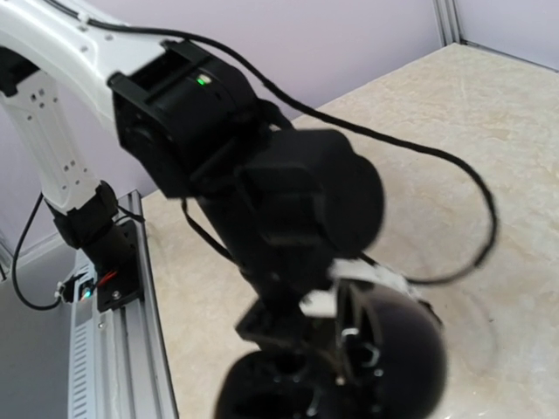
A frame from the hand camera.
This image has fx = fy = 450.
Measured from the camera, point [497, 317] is 36.7 centimetres away.
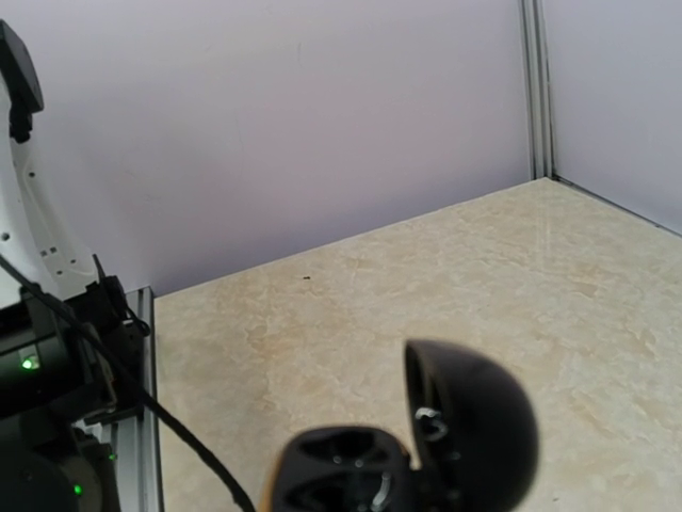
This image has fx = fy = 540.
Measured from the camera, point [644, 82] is 69.4 centimetres away.
